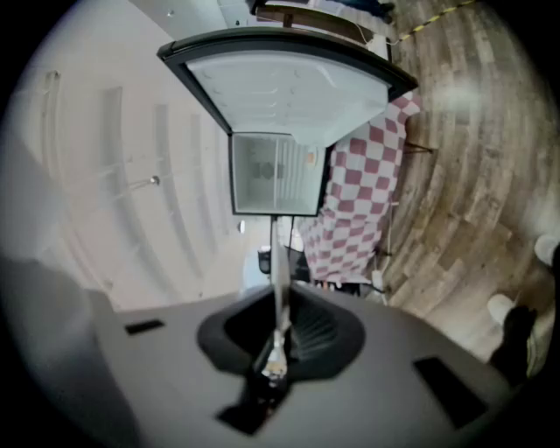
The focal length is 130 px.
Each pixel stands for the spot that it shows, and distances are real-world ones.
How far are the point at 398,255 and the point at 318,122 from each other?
111.7cm

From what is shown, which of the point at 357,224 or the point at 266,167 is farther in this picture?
the point at 266,167

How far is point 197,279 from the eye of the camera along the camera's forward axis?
335.2 cm

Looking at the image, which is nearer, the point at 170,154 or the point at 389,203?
the point at 389,203

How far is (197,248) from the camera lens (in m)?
3.593

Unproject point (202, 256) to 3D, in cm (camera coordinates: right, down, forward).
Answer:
(-253.8, 116.3, 374.6)

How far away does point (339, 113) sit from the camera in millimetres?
283

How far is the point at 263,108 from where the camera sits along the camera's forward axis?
302 mm

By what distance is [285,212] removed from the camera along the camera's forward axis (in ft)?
2.173

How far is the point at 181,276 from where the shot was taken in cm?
292.0

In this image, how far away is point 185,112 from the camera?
187.9cm

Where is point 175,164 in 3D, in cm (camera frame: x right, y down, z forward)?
(-239.6, -124.5, 234.8)

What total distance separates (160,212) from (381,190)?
372.0cm

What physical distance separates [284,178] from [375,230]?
0.615 m

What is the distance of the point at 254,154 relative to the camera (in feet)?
2.318

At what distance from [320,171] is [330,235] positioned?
0.322 meters
